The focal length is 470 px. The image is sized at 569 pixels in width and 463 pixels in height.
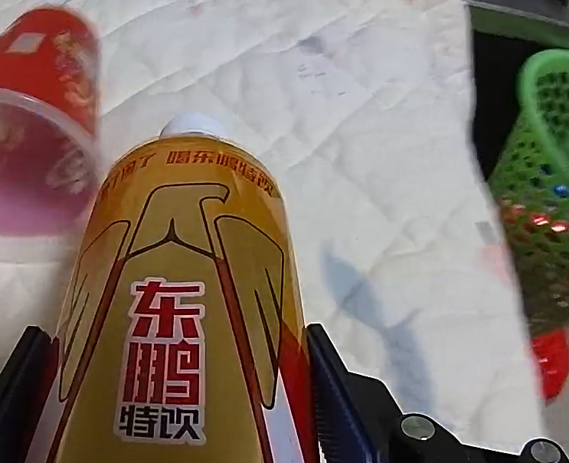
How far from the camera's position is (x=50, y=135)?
0.151 m

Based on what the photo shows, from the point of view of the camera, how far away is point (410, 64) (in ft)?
0.949

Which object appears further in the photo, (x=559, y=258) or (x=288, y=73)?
(x=559, y=258)

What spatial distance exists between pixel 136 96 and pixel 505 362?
0.232 meters

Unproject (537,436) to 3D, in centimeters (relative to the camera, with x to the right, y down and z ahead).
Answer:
(12.1, 9.1, 18.0)

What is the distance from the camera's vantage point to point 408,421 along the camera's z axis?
84 millimetres

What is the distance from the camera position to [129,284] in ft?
0.328

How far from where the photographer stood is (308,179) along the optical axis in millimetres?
227

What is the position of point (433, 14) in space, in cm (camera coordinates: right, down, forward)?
(13.5, -17.8, 35.7)

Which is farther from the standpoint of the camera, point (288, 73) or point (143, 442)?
point (288, 73)

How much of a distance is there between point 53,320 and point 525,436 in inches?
8.36

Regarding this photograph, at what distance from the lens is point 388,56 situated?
28.8 cm

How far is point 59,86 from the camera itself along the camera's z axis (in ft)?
0.483

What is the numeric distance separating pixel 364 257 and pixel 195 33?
6.93 inches

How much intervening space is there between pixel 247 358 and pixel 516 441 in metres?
0.155

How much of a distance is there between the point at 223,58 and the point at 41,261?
0.520ft

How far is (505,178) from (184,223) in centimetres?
40.3

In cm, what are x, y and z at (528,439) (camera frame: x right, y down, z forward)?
(11.5, 9.1, 17.8)

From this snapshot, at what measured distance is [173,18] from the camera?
0.931 ft

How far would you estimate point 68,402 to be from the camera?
0.267 feet

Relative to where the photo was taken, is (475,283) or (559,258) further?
(559,258)

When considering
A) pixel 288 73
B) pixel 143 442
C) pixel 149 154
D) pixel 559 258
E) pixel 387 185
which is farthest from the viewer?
pixel 559 258

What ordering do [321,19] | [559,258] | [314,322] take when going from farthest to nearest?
[559,258] → [321,19] → [314,322]
